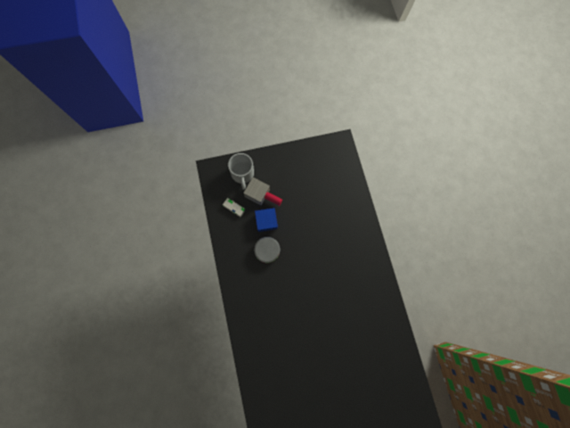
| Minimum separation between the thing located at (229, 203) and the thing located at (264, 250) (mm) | 108mm |
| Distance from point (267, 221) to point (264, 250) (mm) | 96mm |
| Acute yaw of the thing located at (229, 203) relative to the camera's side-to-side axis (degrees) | 32° |
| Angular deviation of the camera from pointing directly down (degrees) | 14° |
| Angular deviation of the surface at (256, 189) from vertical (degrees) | 90° |
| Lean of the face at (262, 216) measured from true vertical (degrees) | 90° |
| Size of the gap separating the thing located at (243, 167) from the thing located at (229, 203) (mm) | 54mm |
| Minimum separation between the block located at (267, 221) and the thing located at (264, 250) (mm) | 27mm |
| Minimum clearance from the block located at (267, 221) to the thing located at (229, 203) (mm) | 38mm |
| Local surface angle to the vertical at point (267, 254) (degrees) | 90° |
